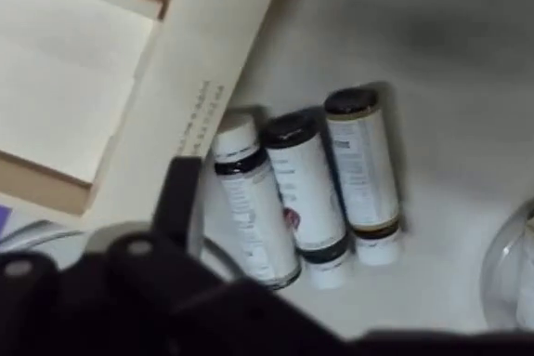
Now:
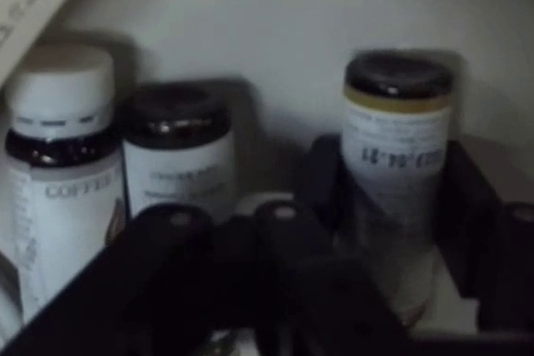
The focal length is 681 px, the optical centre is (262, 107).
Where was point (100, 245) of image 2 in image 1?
[270, 205]
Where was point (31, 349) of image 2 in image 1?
on the gripper
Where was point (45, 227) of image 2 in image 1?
[243, 202]
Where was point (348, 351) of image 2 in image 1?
on the gripper
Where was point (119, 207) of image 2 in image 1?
[274, 185]
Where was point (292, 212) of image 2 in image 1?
on the gripper
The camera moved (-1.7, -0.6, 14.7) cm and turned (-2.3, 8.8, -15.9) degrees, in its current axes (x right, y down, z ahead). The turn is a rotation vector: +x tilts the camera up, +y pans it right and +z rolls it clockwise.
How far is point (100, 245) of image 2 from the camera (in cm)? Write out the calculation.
Same point in image 1: (270, 205)
Lens distortion: small
With the camera's turn undone = (270, 205) rotated by (2.3, -8.8, 15.9) degrees = (143, 163)
Disparity in y = 163 - 245 = -82 px
Pixels from centre = 163 - 107 = 56 px
Depth = (focal length * move down - pixels from centre * move ahead) / disparity = (681 * (-0.6) - 56 * 14.7) / (-82) = (-408.6 - 823.2) / (-82) = -1231.8 / (-82) = 15.0 cm
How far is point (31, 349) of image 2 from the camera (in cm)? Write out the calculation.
Same point in image 1: it moves with the camera, so can't triangulate
Depth by eye ≈ 9.0 cm
